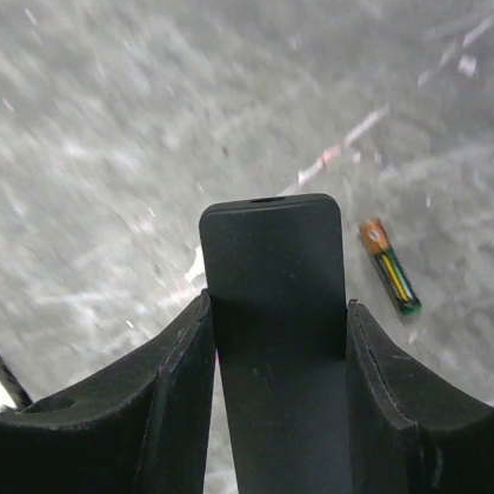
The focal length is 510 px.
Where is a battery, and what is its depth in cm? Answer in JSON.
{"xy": [372, 229], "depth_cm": 22.1}
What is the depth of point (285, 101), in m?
0.229
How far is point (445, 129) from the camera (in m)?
0.218
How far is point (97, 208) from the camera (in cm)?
24.2
